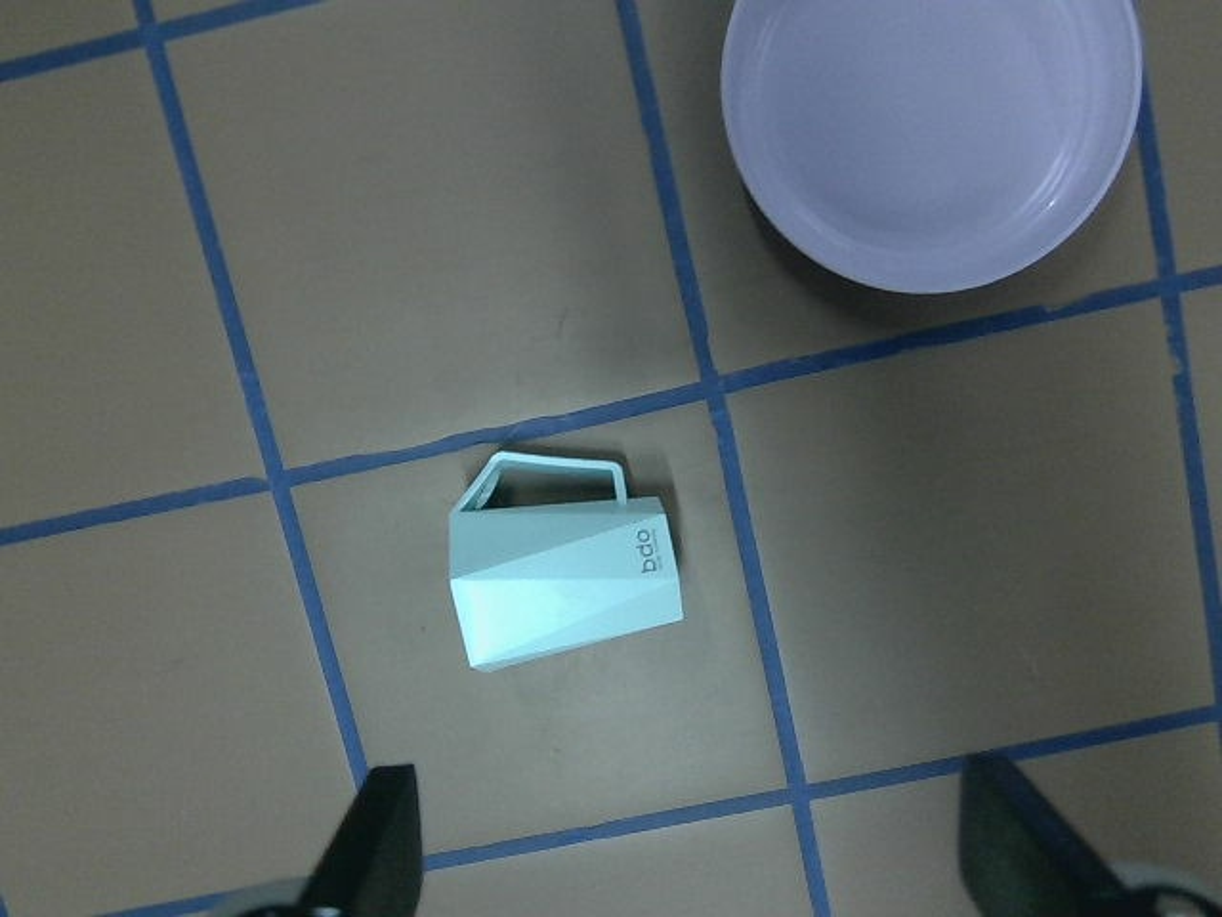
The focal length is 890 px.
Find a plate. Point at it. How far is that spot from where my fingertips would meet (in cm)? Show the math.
Where the fingertips would meet: pixel (684, 779), depth ≈ 16.0 cm
Plate: pixel (927, 144), depth ≈ 44.6 cm
Ahead = object depth - fingertip depth = 44.6 - 16.0 = 28.6 cm
Right of the fingertips ≈ 14.4 cm
Down from the fingertips ≈ -21.7 cm
Straight-line distance = √(ahead² + right² + down²) = √(28.6² + 14.4² + (-21.7)²) = 38.7 cm
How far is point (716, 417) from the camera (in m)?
0.473
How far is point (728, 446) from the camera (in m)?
0.476
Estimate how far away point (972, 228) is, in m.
0.448
